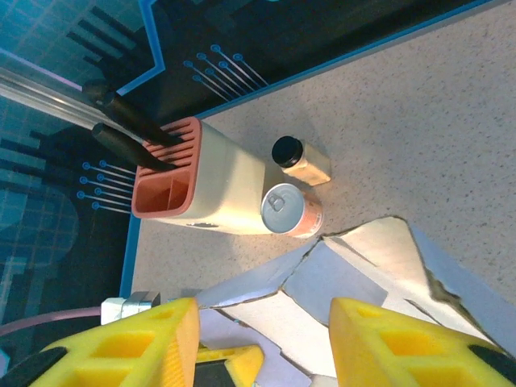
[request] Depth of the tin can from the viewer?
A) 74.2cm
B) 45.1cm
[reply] B
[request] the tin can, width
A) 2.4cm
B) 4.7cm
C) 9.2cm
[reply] C
